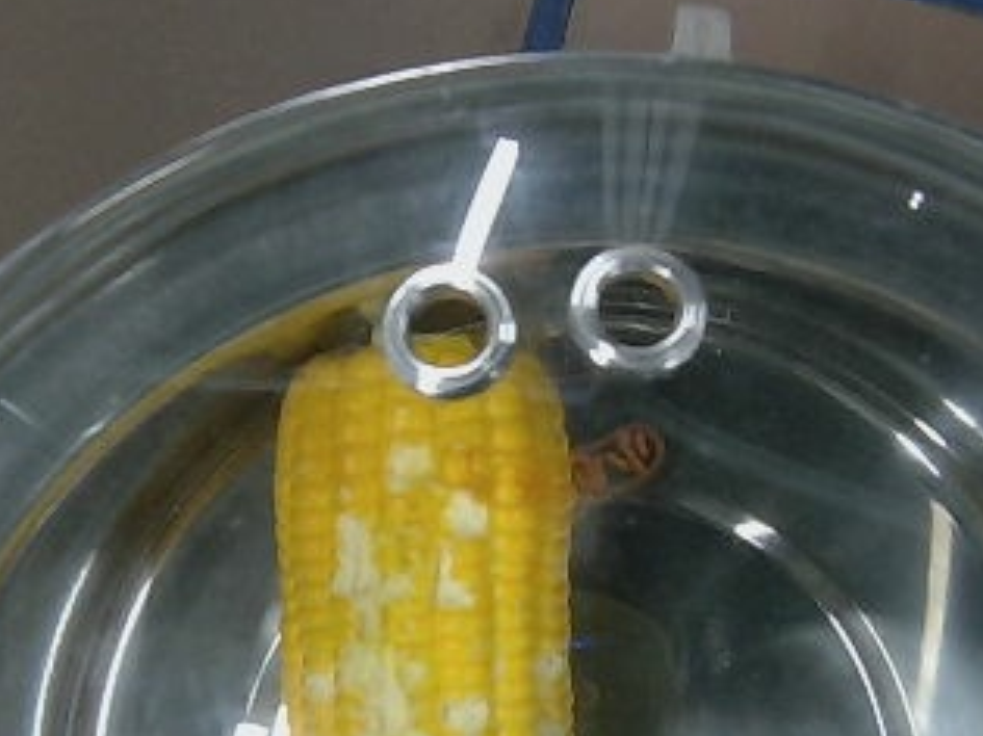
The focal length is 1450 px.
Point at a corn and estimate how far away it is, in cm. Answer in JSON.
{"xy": [422, 506], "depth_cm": 23.0}
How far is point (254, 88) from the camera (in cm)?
32.4
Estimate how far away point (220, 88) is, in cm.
32.4
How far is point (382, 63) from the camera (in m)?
0.32
